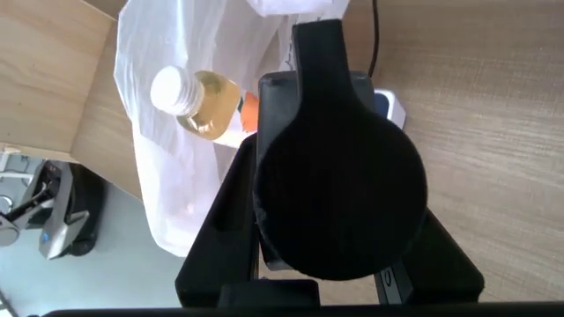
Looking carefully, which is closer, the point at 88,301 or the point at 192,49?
the point at 192,49

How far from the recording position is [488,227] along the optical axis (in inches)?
9.98

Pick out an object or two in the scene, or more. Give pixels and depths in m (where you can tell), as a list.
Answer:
- bottle cap [172,88]: 0.222 m
- scanner [392,110]

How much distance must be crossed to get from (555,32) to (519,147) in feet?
0.374

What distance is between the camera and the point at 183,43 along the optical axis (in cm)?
27.4

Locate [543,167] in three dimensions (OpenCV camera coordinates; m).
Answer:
(0.226, 0.008, 0.245)

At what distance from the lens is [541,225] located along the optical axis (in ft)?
0.779

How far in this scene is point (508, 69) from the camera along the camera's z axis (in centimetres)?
27.4

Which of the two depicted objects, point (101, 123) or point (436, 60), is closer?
point (436, 60)

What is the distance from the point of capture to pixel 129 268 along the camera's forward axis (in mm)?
1474

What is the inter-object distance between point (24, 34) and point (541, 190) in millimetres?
797

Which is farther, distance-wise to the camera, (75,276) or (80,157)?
(75,276)

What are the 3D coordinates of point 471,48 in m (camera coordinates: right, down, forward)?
(0.196, -0.113, 0.294)

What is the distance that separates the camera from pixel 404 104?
313mm

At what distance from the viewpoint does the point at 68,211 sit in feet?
4.852

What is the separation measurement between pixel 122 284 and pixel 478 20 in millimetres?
1752

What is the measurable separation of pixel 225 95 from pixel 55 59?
21.15 inches

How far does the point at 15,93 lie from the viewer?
0.544 metres
